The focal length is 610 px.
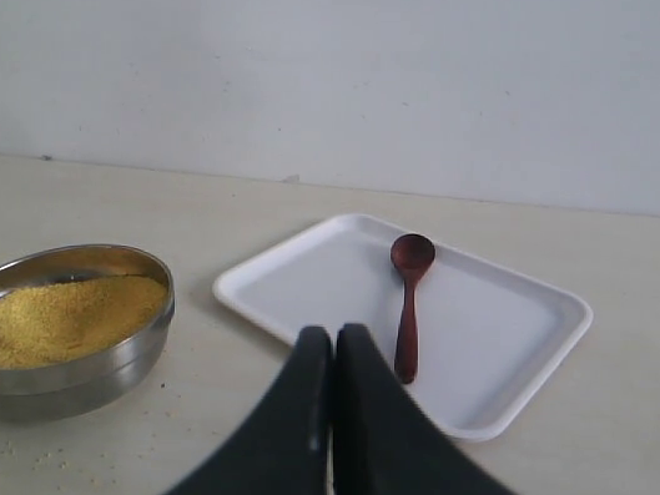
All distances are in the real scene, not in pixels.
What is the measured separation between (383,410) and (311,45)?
1.978 ft

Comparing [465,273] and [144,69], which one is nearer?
[465,273]

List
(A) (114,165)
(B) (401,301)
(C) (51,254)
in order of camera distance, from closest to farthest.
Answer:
(C) (51,254)
(B) (401,301)
(A) (114,165)

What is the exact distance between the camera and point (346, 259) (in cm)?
57.0

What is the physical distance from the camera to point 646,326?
48.5 centimetres

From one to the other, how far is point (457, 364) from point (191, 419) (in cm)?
18.5

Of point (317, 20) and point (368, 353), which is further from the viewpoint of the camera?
point (317, 20)

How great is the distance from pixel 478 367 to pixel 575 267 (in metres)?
0.179

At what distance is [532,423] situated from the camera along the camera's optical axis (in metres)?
0.397

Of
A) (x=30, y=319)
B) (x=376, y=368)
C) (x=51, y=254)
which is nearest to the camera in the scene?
(x=376, y=368)

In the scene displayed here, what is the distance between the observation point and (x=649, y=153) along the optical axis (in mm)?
610

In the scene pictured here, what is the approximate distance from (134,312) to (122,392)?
0.053 meters

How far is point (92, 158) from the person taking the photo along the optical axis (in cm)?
79.2

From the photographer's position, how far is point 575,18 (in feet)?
1.836

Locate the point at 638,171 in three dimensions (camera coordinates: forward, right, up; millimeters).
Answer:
(622, 313, 78)

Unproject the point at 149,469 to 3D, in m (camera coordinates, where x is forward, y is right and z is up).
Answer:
(0.369, -0.104, -0.127)

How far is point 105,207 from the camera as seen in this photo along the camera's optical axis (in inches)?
26.71

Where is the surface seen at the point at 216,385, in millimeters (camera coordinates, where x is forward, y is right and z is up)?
(429, -77, -94)

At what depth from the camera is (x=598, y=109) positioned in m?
0.599

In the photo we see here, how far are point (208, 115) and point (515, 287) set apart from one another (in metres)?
0.403

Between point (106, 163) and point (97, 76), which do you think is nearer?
point (97, 76)

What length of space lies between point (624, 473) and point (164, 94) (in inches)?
23.36

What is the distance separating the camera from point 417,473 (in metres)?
0.072
